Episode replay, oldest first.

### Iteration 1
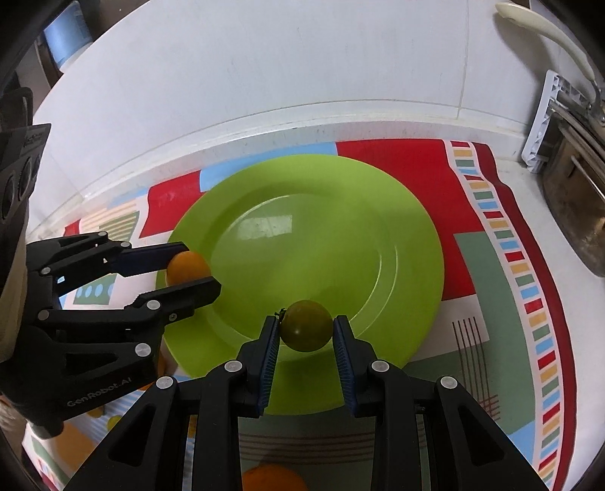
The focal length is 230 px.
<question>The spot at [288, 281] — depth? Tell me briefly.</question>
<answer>I'd estimate 6.4 inches.</answer>

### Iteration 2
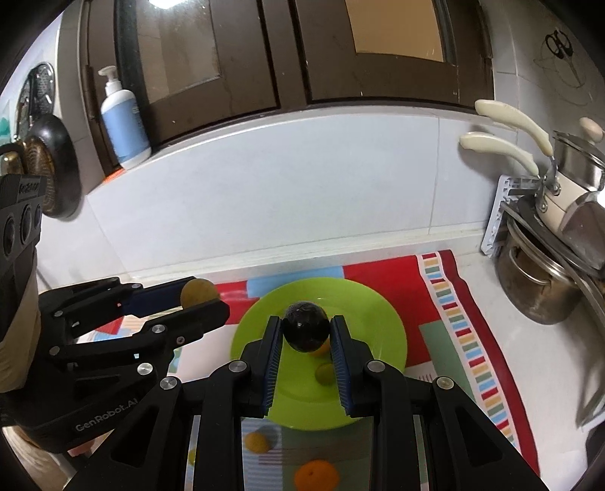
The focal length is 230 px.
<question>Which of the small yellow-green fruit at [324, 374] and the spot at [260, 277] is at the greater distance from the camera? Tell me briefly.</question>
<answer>That's the spot at [260, 277].</answer>

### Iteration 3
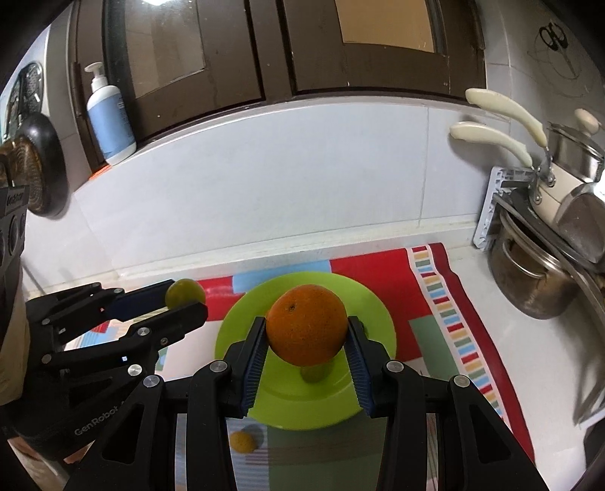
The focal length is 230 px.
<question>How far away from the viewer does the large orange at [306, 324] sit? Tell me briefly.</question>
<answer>I'd estimate 3.9 inches.</answer>

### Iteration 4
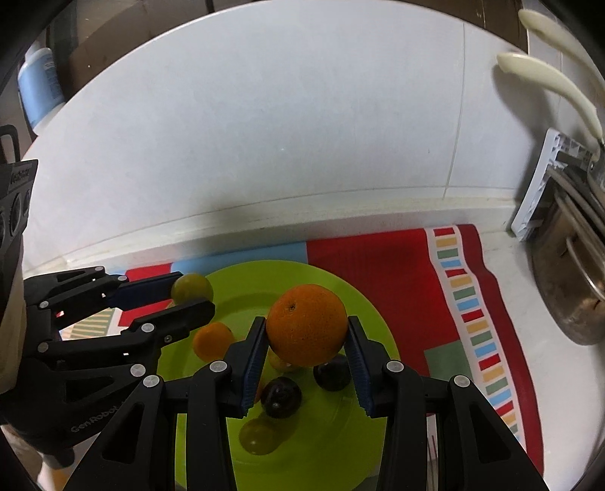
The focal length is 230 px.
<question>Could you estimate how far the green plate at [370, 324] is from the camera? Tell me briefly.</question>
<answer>That's 6.6 inches.</answer>
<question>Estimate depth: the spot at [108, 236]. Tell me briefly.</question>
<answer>Roughly 8.8 inches from the viewpoint.</answer>
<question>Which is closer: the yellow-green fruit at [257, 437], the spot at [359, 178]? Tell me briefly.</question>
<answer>the yellow-green fruit at [257, 437]</answer>
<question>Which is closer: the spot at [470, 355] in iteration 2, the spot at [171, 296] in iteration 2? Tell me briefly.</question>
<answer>The spot at [171, 296] in iteration 2 sits closer.</answer>
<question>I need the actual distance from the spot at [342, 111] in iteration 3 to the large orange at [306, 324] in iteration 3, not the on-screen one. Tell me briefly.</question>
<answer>They're about 9.9 inches apart.</answer>

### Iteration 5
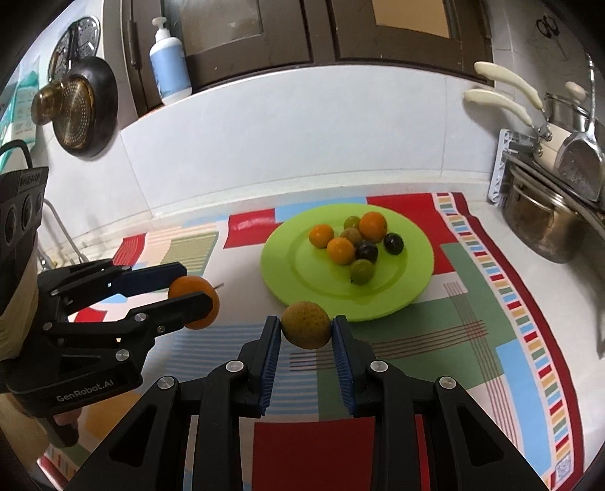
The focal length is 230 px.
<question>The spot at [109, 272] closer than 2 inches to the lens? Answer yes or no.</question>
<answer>no</answer>
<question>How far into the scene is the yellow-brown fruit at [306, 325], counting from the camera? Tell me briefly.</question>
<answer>Its depth is about 4.2 inches.</answer>
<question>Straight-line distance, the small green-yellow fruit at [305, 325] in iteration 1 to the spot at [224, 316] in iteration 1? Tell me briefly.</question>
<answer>About 2.9 inches, straight-line.</answer>
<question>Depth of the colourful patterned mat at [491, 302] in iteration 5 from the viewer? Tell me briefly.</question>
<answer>That's 8.2 inches.</answer>
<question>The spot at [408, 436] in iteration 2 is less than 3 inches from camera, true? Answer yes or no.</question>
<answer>yes</answer>
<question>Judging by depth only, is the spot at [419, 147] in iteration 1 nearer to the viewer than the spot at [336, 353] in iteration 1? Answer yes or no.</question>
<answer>no</answer>
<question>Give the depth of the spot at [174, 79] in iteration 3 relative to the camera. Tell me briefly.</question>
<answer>Estimated at 9.0 inches.</answer>
